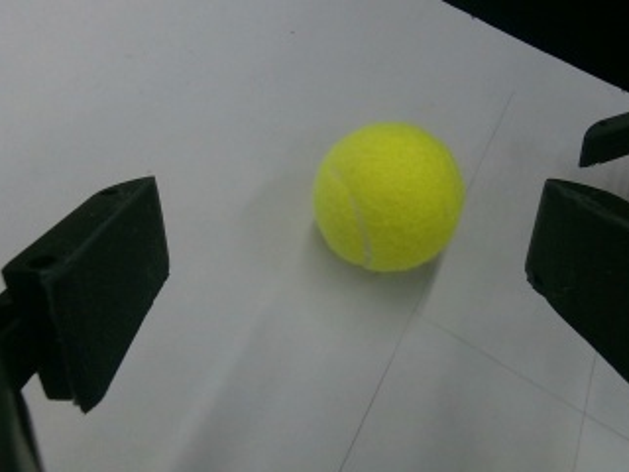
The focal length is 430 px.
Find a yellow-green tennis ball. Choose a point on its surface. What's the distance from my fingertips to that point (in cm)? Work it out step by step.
Where the fingertips would meet: pixel (338, 217), depth ≈ 10.8 cm
Yellow-green tennis ball: pixel (388, 181), depth ≈ 16.5 cm
Ahead = object depth - fingertip depth = 16.5 - 10.8 = 5.7 cm
Right of the fingertips ≈ 2.2 cm
Down from the fingertips ≈ -1.6 cm
Distance = sqrt(ahead^2 + right^2 + down^2) = sqrt(5.7^2 + 2.2^2 + (-1.6)^2) = 6.3 cm
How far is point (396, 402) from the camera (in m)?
0.187
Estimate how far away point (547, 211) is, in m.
0.090
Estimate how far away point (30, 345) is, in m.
0.065
